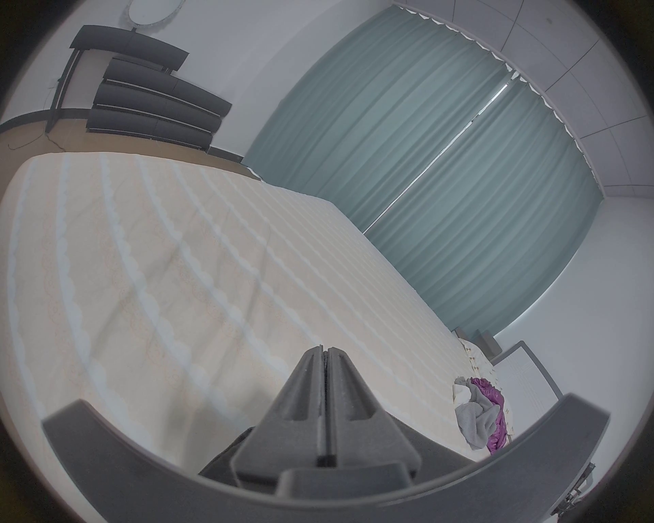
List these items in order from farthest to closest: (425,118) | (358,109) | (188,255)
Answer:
(358,109)
(425,118)
(188,255)

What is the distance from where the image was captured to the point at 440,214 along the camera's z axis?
133.1cm

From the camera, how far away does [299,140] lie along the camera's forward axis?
1640mm

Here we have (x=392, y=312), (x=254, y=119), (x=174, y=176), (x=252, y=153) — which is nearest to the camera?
(x=174, y=176)

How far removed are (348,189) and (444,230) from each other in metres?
0.941

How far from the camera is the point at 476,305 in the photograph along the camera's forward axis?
1.368 m

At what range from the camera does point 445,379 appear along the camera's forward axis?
1.536ft

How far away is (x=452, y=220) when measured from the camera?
130.5 centimetres

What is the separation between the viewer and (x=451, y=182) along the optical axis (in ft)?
4.054

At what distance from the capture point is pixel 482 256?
49.74 inches

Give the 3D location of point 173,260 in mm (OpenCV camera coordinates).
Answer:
(-190, -1, 177)

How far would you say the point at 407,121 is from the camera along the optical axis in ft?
4.089

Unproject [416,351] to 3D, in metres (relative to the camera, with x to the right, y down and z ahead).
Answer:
(0.278, 0.278, 0.473)

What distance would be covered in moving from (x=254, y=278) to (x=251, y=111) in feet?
7.057

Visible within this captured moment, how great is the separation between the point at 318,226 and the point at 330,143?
136.0 centimetres

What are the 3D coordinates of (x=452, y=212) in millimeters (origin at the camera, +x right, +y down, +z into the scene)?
(1087, -420, 1290)

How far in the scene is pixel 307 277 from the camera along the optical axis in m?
0.363

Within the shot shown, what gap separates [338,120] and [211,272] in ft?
6.267

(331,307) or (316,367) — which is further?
(331,307)

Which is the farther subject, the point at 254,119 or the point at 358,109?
the point at 254,119

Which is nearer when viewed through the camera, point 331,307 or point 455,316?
point 331,307

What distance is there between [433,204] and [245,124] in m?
2.119

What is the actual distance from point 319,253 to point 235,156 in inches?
86.26
